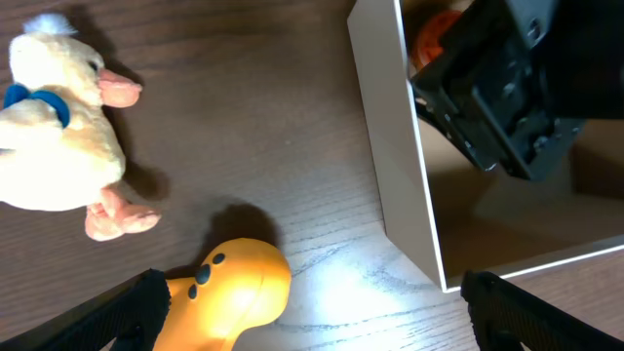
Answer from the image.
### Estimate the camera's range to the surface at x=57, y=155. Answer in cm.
18.9 centimeters

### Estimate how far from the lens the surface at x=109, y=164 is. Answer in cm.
21.3 centimeters

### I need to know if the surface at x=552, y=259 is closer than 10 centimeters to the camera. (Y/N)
N

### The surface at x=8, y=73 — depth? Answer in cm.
23.5 centimeters

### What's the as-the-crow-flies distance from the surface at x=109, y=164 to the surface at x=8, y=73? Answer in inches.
4.6 inches

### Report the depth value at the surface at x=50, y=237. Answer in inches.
9.8 inches

